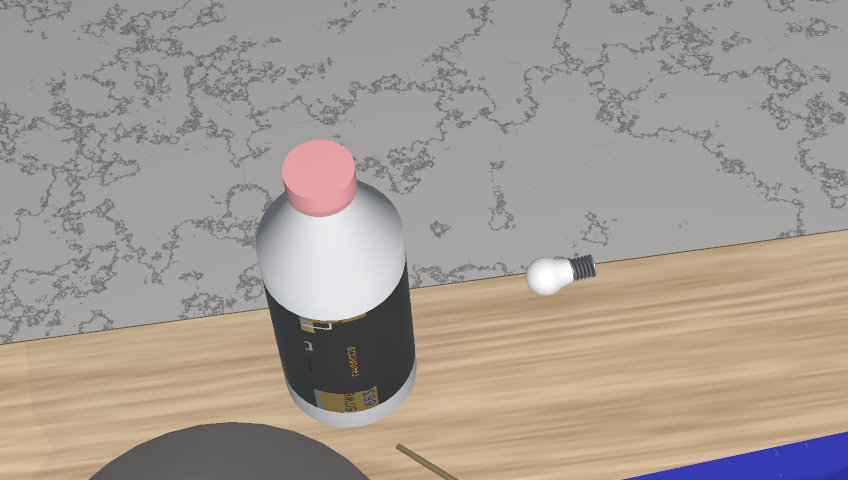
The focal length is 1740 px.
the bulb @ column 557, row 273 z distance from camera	0.855 m
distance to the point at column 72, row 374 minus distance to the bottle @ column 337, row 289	0.121 m
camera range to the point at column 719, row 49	1.812 m
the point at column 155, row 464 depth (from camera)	0.811 m
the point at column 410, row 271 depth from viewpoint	1.677 m
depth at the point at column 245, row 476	0.809 m
